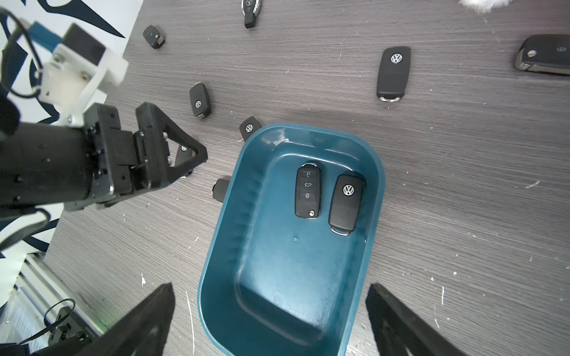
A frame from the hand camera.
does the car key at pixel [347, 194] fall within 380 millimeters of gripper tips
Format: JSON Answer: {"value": true}
